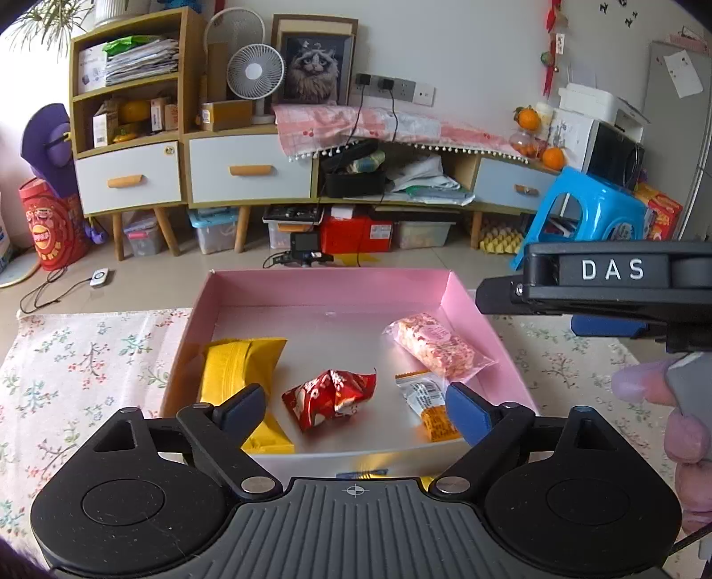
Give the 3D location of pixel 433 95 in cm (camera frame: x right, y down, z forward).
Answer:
(28.8, -79.8, 104.3)

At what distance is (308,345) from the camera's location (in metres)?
0.291

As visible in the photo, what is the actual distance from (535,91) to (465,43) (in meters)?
0.383

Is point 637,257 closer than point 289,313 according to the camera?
Yes

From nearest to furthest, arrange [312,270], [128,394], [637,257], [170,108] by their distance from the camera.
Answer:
[637,257]
[128,394]
[312,270]
[170,108]

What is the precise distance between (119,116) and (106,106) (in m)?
0.072

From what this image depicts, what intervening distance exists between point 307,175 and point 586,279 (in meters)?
0.917

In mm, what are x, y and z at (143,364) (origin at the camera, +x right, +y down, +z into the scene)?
(-189, 50, 248)

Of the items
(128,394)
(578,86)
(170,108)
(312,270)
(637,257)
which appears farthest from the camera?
(578,86)

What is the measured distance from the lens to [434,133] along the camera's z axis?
0.910 metres

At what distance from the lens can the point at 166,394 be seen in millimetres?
181

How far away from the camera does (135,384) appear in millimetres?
230

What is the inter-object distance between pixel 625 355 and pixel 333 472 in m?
0.393

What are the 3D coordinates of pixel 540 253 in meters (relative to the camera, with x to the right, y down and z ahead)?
(0.055, -0.016, 0.087)

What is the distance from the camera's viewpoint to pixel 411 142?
0.895m

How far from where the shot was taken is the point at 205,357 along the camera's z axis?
23.3 cm

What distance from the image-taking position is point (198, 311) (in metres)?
0.255

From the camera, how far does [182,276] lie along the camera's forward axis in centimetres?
89.3

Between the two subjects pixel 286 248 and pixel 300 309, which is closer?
pixel 300 309

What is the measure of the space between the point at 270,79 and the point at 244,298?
816 mm

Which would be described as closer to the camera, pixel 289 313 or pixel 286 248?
pixel 289 313

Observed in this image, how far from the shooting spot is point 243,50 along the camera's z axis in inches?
27.90

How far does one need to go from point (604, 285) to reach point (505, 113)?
1.403 metres
